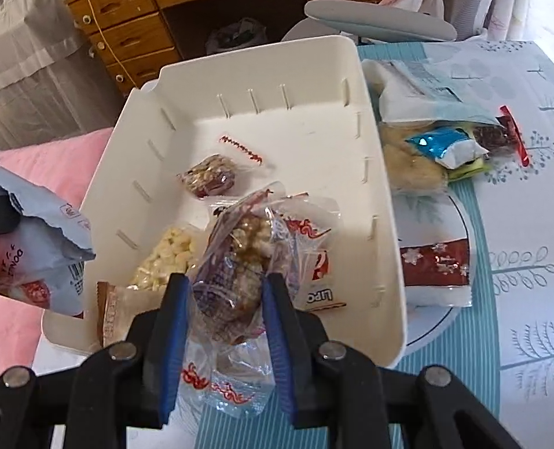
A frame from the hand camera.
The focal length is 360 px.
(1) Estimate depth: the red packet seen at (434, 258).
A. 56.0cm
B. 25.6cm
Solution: B.
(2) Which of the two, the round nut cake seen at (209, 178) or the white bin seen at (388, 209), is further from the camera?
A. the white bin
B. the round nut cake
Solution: B.
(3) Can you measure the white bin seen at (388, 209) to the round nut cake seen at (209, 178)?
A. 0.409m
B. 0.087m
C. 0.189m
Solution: C.
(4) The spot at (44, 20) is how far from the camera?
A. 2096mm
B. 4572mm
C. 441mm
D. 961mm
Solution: D.
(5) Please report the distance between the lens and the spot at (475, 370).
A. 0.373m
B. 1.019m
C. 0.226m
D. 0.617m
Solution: C.
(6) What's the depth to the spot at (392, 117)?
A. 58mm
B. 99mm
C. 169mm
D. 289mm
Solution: D.
